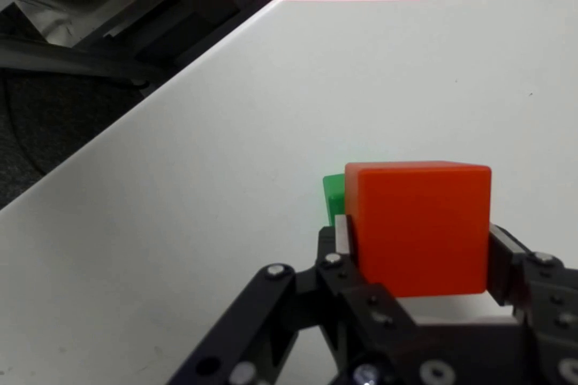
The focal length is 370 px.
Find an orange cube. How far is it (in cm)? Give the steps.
Position in the image: (417, 202)
Edges: (354, 229), (488, 229)
Apparent span = 488 − 354 = 134 px
Actual span ≈ 5.3 cm
Depth = focal length × actual span / apparent span = 370 × 5.3 / 134 = 14.6 cm
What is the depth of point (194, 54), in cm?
98.7
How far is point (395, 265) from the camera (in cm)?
14.5
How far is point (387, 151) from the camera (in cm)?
22.9
